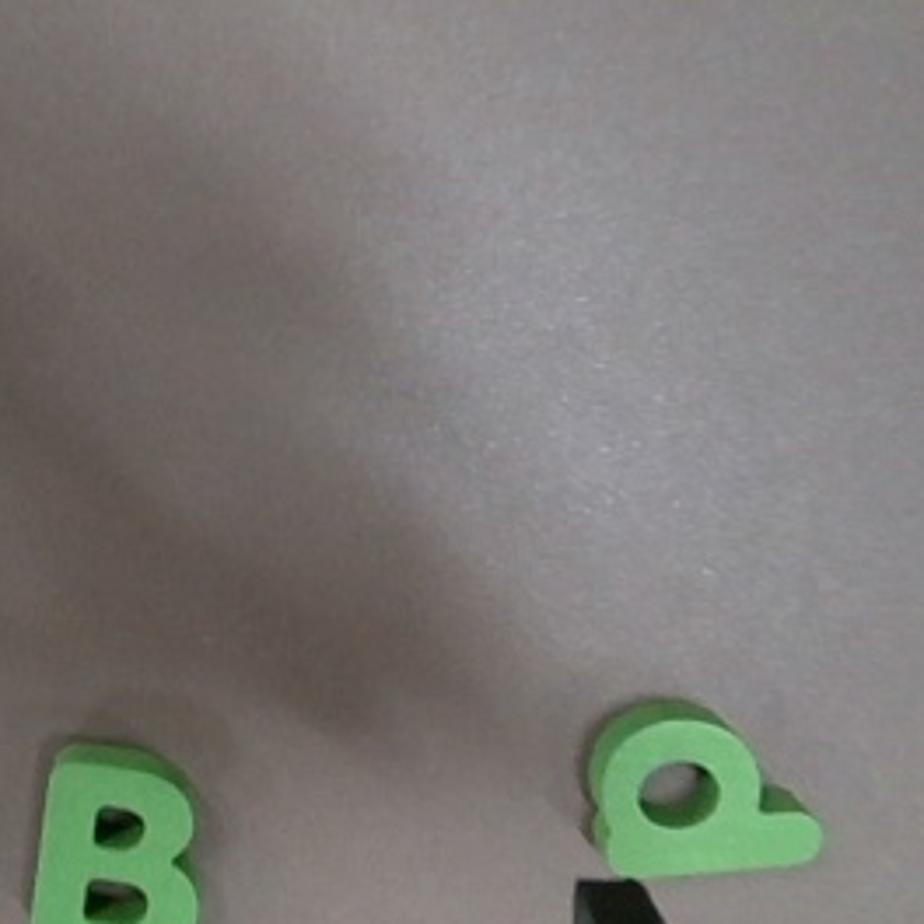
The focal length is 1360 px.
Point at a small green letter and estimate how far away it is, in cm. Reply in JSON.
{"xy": [113, 897], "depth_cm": 20.9}
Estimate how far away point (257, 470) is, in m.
0.202
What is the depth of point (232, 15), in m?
0.193
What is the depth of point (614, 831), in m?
0.201
